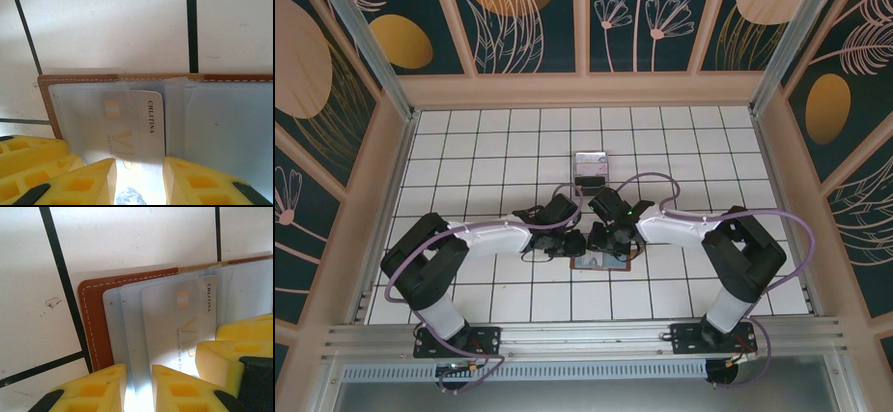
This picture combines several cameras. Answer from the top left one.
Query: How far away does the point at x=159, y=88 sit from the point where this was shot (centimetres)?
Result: Somewhere near 7.8 cm.
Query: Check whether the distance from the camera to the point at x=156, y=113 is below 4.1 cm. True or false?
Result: False
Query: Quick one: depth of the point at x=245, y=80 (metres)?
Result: I'd say 0.072 m.
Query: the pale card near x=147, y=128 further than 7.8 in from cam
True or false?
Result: False
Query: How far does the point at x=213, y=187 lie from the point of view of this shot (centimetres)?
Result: Somewhere near 6.5 cm.
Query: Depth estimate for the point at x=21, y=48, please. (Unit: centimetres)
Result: Looks like 11.3 cm.
